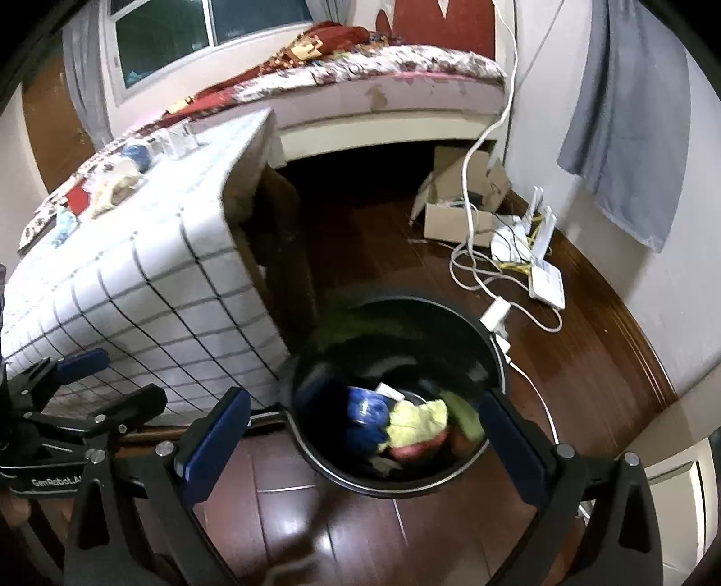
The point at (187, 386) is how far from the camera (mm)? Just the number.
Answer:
283
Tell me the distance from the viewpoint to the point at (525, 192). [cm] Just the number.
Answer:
77.6
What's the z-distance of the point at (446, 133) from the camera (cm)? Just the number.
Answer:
69.9
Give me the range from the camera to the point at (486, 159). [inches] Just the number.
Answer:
31.0
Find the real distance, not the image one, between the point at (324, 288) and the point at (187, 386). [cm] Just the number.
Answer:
46.3
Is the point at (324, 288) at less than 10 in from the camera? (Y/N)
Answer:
N.
